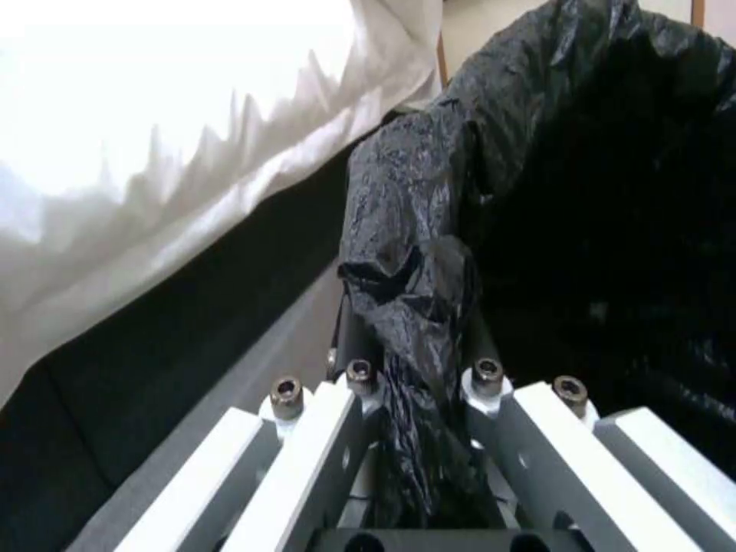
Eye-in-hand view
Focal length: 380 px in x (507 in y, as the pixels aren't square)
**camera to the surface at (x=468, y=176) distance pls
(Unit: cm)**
That's 12.5 cm.

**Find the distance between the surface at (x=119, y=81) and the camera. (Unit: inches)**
10.5 in from the camera.

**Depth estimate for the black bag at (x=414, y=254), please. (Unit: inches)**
I'd estimate 4.2 in.

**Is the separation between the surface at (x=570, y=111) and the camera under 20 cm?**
yes

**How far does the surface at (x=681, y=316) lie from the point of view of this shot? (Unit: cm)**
Estimated at 19.2 cm.

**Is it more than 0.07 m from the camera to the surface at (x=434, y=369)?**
yes

